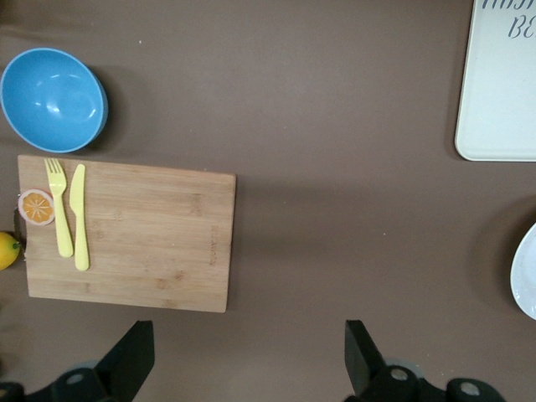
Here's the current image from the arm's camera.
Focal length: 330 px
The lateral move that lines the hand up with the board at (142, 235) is 0.19 m to the left.
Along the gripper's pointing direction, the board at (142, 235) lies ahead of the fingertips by 0.35 m.
